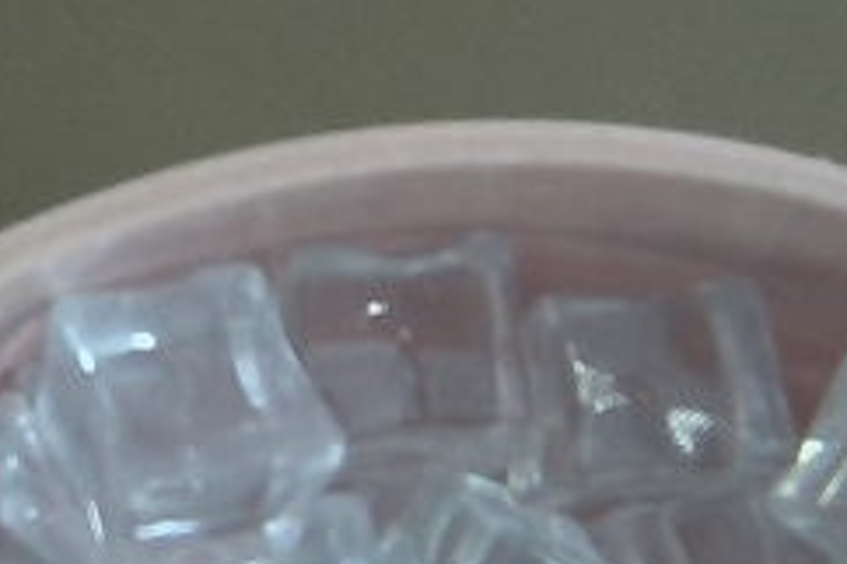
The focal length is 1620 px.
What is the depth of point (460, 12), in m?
0.233
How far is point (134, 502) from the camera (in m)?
0.159
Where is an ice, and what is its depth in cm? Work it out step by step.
Pixel: (194, 443)
Edge pixels: (45, 454), (319, 398)
Span in the image = sqrt((319 - 45)^2 + (454 - 398)^2) = 280 px
True span ≈ 2.8 cm
Depth = focal length * true span / span in the image = 1620 * 2.8 / 280 = 16.2 cm
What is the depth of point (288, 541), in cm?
16.2
